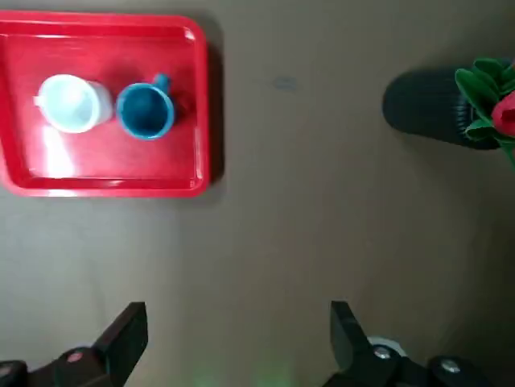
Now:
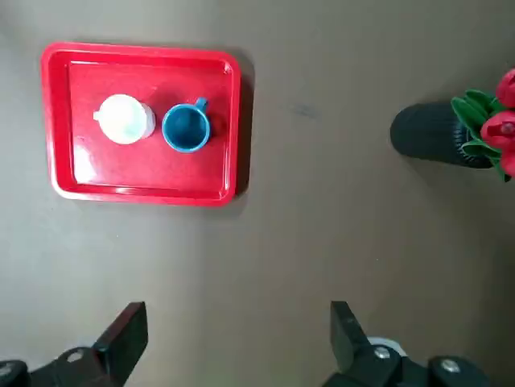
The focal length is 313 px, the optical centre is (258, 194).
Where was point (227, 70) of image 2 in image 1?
[189, 39]
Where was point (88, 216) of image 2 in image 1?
[50, 213]
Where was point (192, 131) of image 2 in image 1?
[154, 115]
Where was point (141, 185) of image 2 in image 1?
[103, 177]
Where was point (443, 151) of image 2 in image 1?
[442, 129]
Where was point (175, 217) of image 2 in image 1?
[145, 209]
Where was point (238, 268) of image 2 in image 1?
[219, 259]
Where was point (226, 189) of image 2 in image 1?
[199, 177]
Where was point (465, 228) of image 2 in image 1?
[463, 206]
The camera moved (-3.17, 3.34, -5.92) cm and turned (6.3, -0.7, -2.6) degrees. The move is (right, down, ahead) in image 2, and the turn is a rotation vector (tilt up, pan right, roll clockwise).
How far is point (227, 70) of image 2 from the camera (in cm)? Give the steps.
Match in image 1: (189, 39)
Lens distortion: small
Corrected for the turn = (189, 39) rotated by (-6.3, 0.7, 2.6) degrees = (202, 77)
Disparity in x = 202 - 227 = -25 px
Pixels from centre = 202 - 258 = -56 px
Depth = (focal length × move right - pixels from centre × move ahead) / disparity = (313 × (-3.17) - (-56) × (-5.92)) / (-25) = (-992.21 - 331.52) / (-25) = -1323.73 / (-25) = 52.9 cm
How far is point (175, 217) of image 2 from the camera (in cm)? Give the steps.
Match in image 1: (145, 209)
Lens distortion: small
Corrected for the turn = (145, 209) rotated by (-6.3, 0.7, 2.6) degrees = (147, 239)
Disparity in x = 147 - 175 = -28 px
Pixels from centre = 147 - 258 = -111 px
Depth = (focal length × move right - pixels from centre × move ahead) / disparity = (313 × (-3.17) - (-111) × (-5.92)) / (-28) = (-992.21 - 657.12) / (-28) = -1649.33 / (-28) = 58.9 cm
